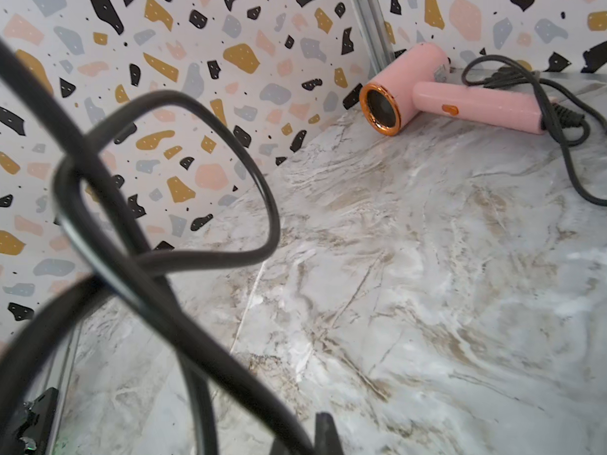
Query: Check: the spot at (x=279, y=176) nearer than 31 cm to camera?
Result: No
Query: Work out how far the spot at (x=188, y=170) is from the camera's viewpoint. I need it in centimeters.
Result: 63.1 cm
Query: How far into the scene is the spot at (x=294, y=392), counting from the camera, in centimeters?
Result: 27.1 cm
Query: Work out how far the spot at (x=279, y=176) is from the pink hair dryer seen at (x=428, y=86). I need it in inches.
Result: 10.2 in
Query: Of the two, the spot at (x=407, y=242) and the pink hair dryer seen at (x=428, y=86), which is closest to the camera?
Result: The spot at (x=407, y=242)
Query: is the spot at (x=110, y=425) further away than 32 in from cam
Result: No
